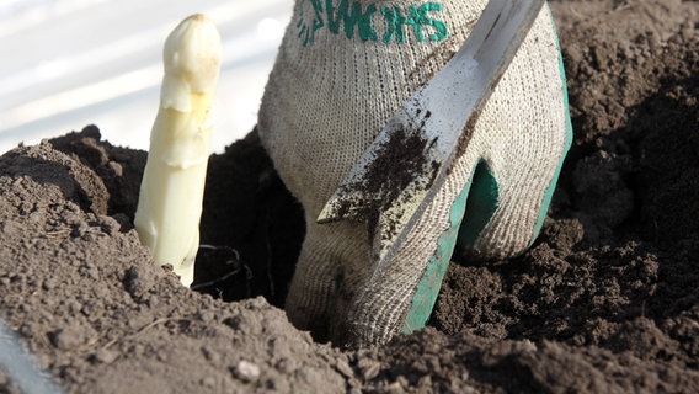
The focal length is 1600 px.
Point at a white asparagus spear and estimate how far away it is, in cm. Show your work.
Position in the image: (181, 147)
Edges: (166, 262), (198, 14)
Size in the image = sqrt((198 - 166)^2 + (262 - 14)^2) = 250 px
Actual size: about 10.0 cm
Distance from the camera = focal length * actual size / size in the image = 1600 * 10.0 / 250 = 64.0 cm
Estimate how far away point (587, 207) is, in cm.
80.1
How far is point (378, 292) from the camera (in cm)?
69.5
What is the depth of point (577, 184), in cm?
81.0
